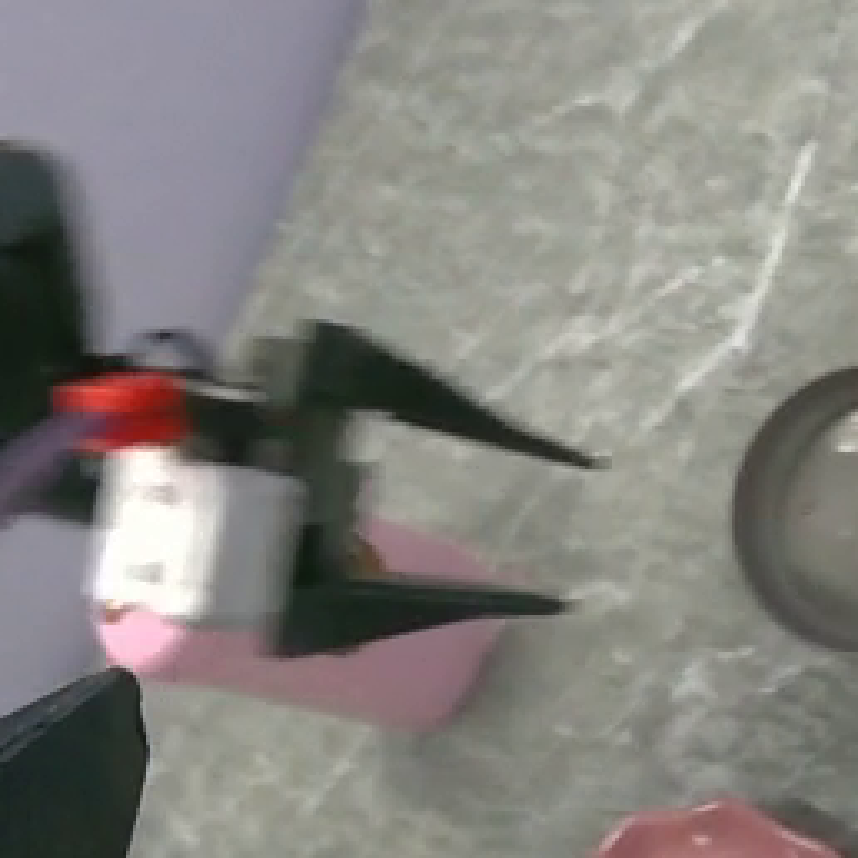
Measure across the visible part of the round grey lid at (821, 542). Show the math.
True size ≈ 10.7 cm
Edge pixels: (815, 644), (832, 375)
Size in the image = sqrt((832 - 815)^2 + (644 - 375)^2) = 270 px
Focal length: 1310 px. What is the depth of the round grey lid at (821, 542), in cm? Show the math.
Distance from the camera = focal length * true size / size in the image = 1310 * 10.7 / 270 = 51.9 cm
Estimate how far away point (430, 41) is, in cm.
86.6
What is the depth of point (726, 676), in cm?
55.4
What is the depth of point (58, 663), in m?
0.984
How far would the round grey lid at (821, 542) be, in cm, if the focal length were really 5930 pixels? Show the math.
Distance from the camera = focal length * true size / size in the image = 5930 * 10.7 / 270 = 235.0 cm
